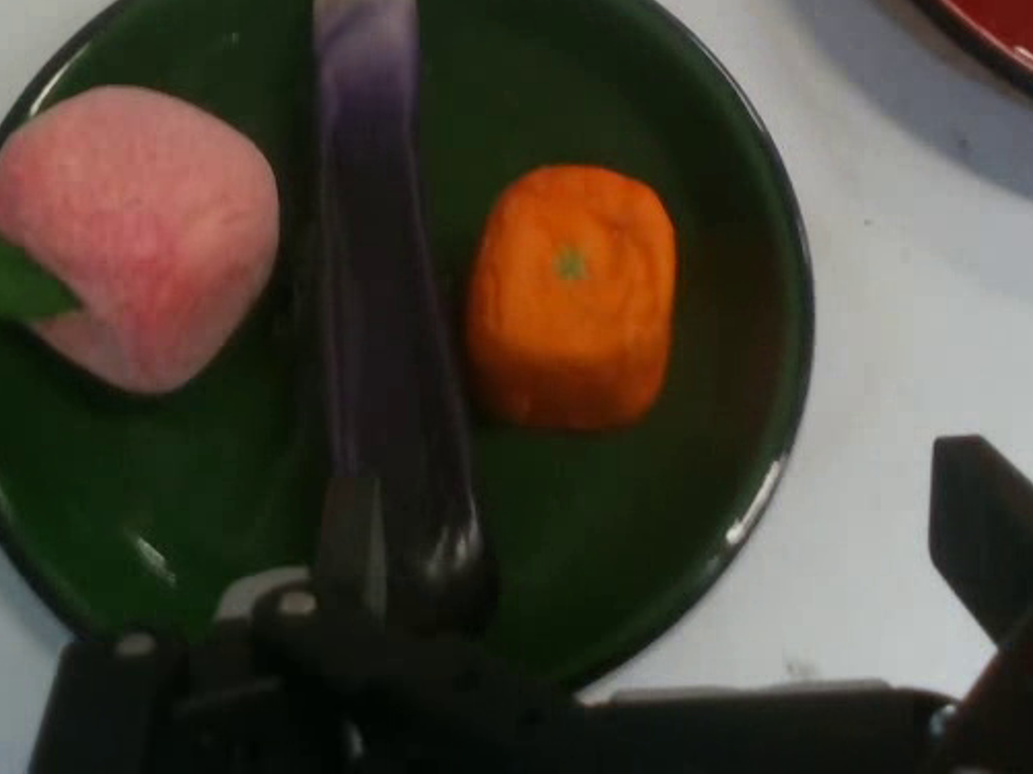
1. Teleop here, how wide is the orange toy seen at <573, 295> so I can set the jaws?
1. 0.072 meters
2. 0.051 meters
2
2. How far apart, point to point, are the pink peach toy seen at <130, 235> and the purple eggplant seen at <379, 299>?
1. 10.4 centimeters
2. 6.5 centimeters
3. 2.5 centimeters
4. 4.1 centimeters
2
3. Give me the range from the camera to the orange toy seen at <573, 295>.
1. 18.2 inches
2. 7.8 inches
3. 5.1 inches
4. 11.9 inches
4
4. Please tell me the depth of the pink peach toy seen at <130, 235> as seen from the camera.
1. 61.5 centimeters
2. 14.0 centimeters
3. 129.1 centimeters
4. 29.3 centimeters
4
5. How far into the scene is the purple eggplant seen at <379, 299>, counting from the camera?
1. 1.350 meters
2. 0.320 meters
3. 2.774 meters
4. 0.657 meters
2
